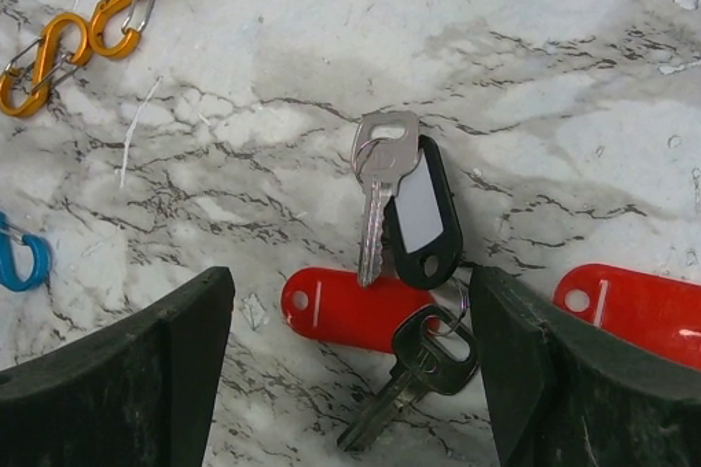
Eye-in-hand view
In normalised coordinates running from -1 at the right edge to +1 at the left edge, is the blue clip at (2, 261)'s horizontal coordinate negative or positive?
positive
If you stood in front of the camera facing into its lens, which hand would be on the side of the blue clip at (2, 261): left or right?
right
